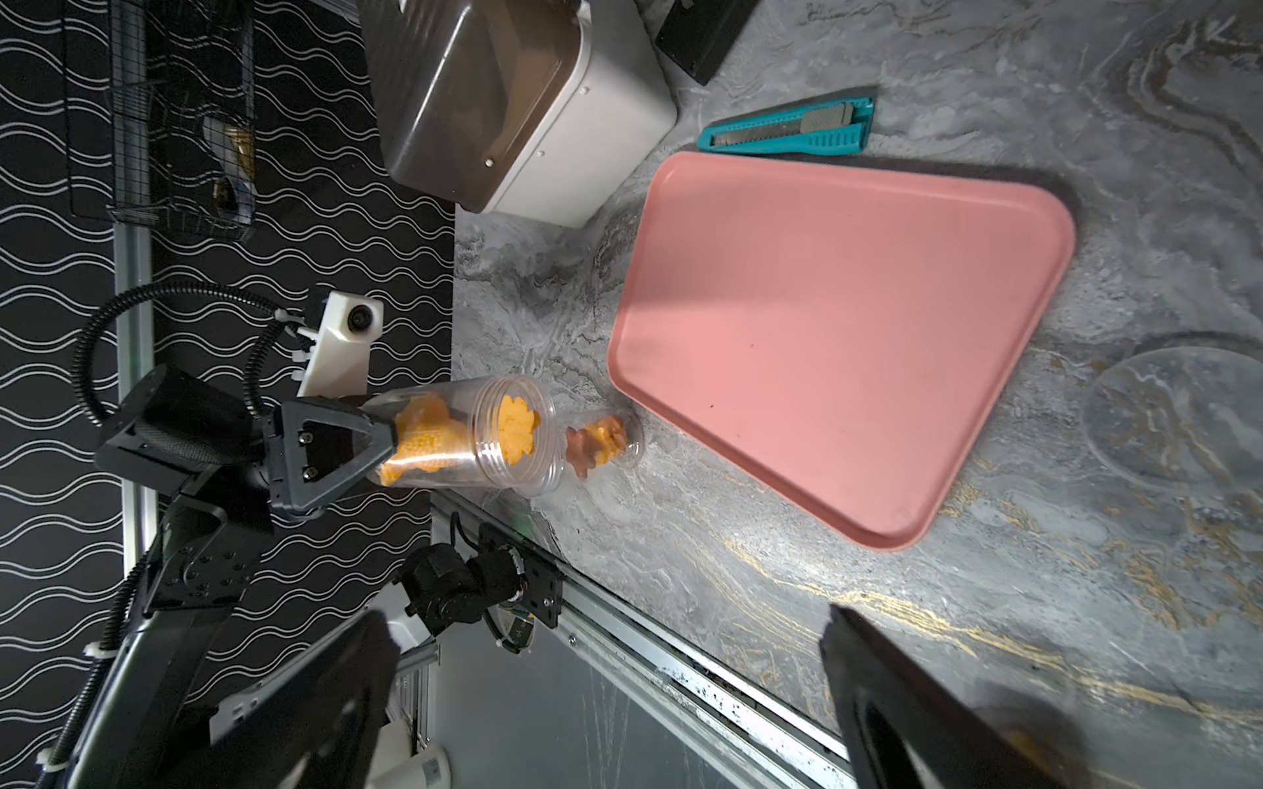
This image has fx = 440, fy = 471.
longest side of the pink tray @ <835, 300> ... 31 centimetres.
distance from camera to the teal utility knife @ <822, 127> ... 31 centimetres.
